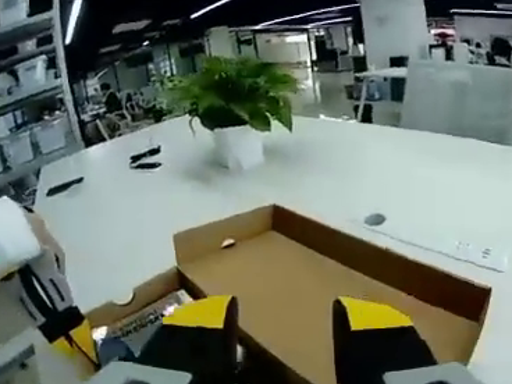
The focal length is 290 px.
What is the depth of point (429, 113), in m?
0.965
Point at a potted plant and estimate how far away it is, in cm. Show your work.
Position in the image: (238, 95)
Edges: (207, 127), (277, 67)
Apparent size = √((277 - 207)² + (127 - 67)²) = 92 px
True size ≈ 24.5 cm
Depth = focal length · true size / apparent size = 290 · 24.5 / 92 = 77.2 cm
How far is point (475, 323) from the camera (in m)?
0.207
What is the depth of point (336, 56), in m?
5.277
